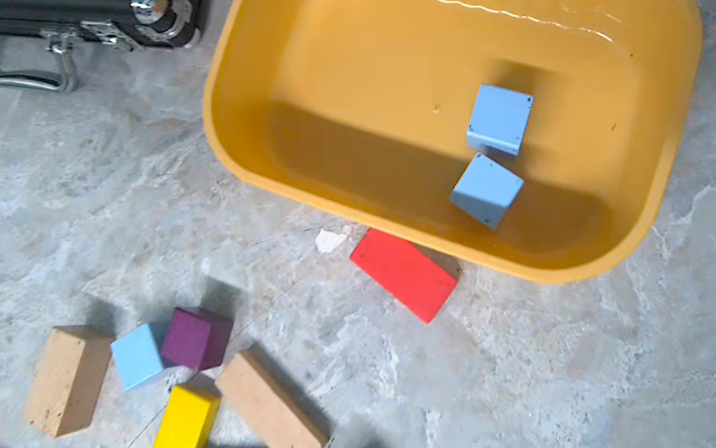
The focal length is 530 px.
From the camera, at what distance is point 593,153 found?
31.7cm

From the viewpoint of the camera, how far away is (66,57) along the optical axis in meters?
0.39

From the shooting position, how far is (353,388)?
0.33m

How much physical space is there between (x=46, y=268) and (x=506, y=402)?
0.33 m

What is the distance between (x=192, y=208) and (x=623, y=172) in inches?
10.68

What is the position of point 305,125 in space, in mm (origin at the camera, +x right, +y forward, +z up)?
(-35, 356, 62)

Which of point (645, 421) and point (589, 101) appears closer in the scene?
point (645, 421)

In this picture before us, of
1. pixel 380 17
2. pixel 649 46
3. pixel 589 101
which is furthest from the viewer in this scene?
pixel 380 17

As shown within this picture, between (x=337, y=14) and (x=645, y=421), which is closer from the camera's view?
(x=645, y=421)

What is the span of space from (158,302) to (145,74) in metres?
0.16

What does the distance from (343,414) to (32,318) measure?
0.783 feet

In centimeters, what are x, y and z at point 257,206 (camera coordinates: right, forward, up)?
(-6.7, 35.8, 1.2)

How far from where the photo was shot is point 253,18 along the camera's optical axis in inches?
13.33

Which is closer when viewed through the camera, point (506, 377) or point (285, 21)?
point (506, 377)

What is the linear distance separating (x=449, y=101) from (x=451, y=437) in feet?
0.62

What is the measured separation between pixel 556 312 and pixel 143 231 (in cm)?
27.5

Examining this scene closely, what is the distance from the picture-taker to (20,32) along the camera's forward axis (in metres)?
0.40

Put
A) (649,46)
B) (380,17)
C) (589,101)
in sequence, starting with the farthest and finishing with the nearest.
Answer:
1. (380,17)
2. (589,101)
3. (649,46)

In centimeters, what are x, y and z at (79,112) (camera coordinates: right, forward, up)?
(-21.4, 39.9, 8.1)

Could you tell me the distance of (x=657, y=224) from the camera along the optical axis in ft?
1.01

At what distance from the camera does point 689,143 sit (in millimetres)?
310

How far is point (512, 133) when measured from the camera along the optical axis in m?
0.30

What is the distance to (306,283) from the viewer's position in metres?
0.34
